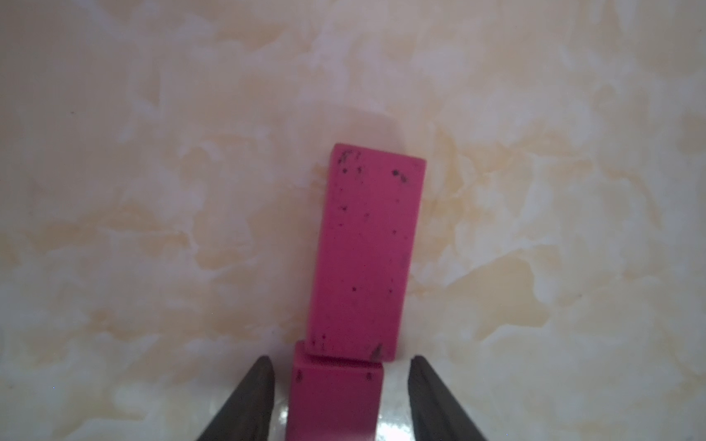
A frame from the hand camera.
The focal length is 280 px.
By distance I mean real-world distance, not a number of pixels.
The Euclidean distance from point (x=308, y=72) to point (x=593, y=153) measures 108 millimetres.
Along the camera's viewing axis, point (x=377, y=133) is 94 millimetres out.
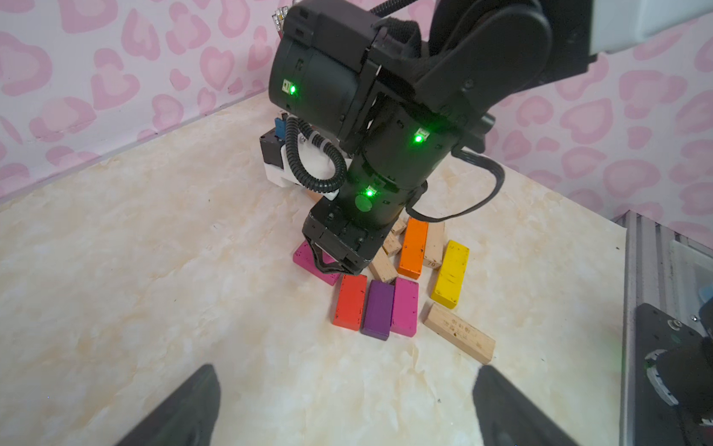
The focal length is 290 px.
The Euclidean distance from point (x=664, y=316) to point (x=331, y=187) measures 473 millimetres.
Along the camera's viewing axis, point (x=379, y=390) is 293 millimetres out.
